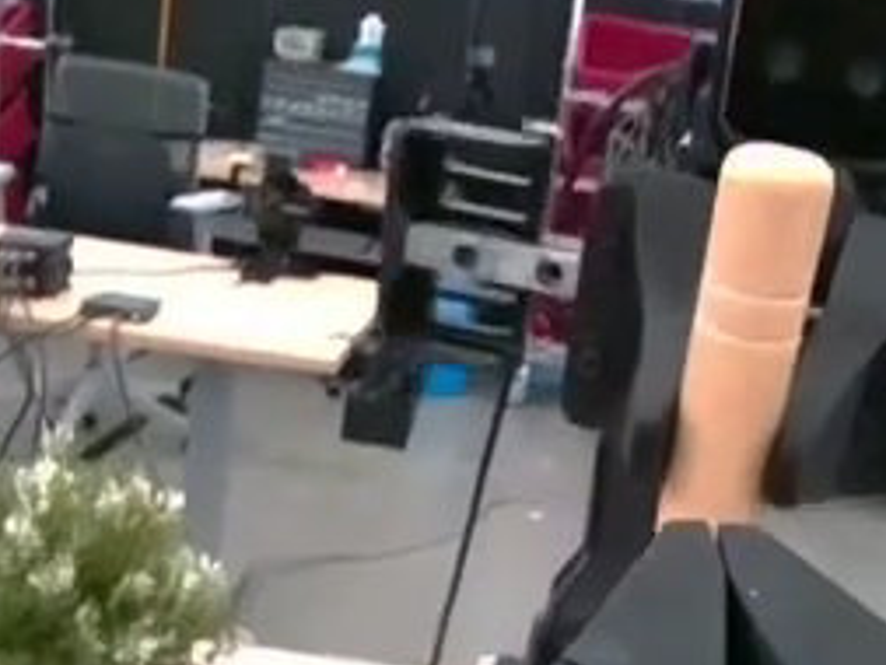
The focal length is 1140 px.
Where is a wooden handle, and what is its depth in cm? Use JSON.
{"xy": [772, 190], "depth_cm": 16.3}
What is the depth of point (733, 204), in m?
0.165
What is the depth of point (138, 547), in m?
0.577
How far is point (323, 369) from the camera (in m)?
1.966
